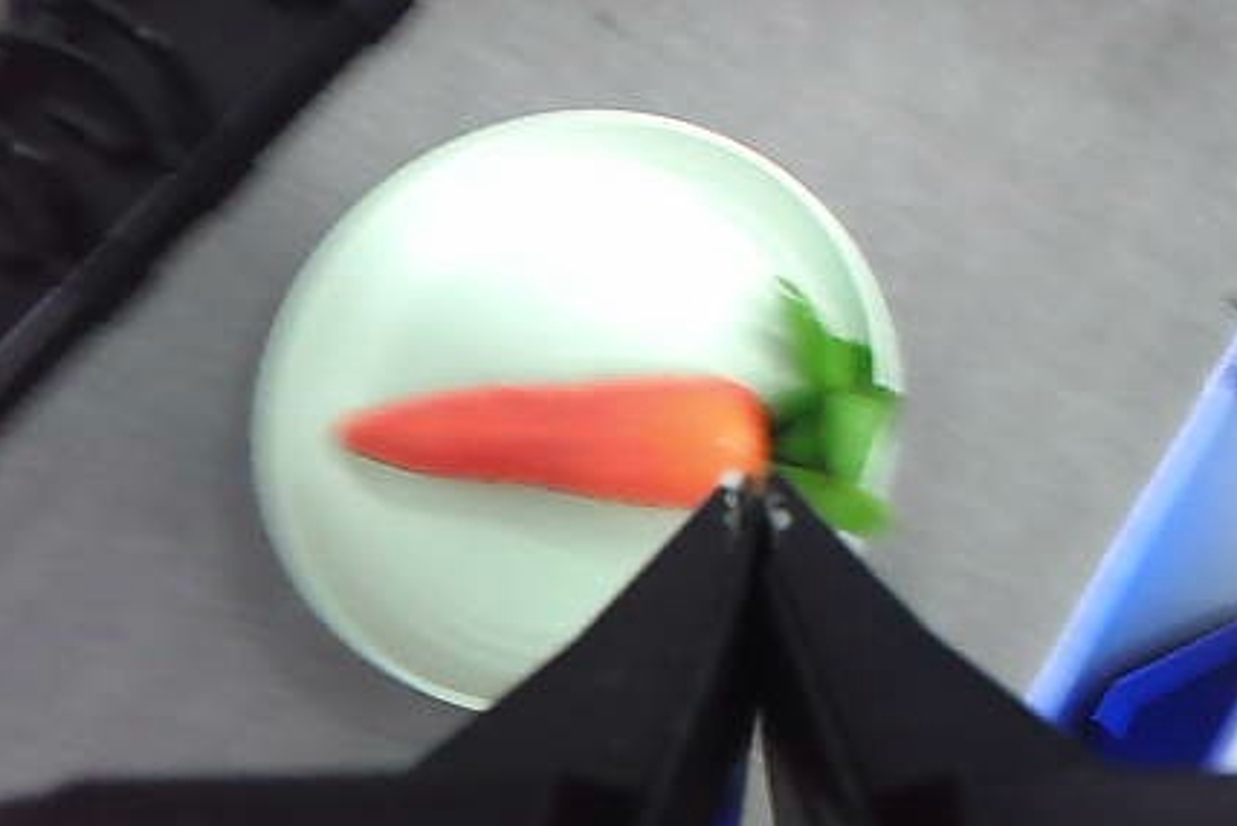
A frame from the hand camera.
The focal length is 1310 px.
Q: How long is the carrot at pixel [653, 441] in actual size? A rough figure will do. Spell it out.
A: fourteen centimetres
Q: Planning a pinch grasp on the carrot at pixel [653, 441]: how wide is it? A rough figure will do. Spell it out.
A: three centimetres
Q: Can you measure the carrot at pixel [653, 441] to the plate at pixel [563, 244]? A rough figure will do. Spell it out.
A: nine centimetres
